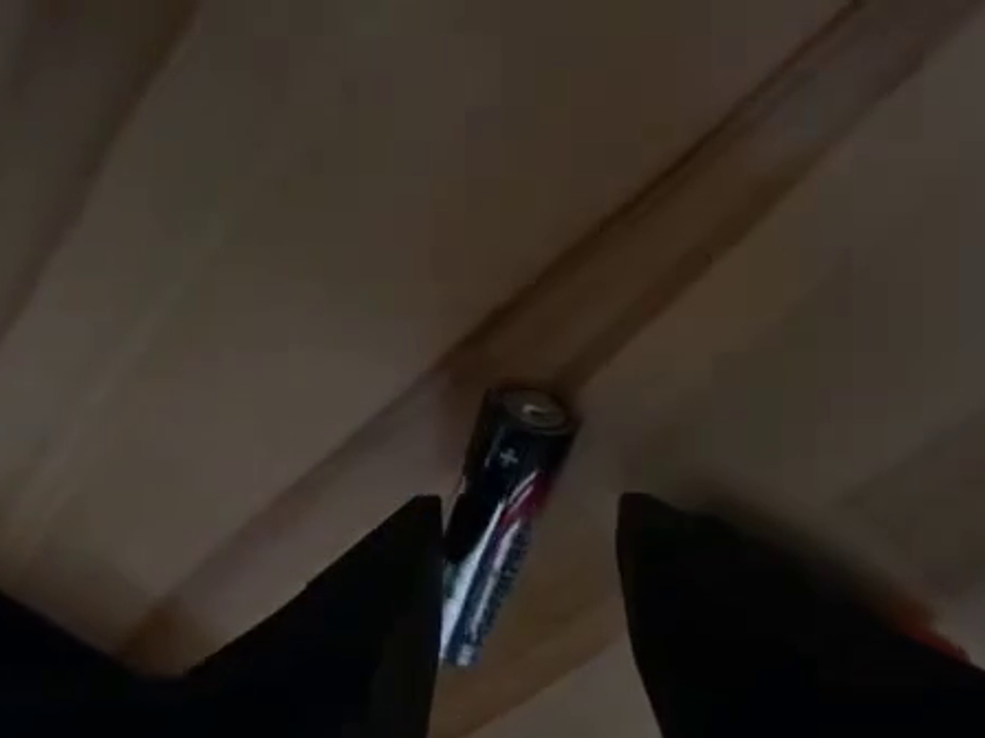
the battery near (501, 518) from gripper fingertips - 0.3 inches.
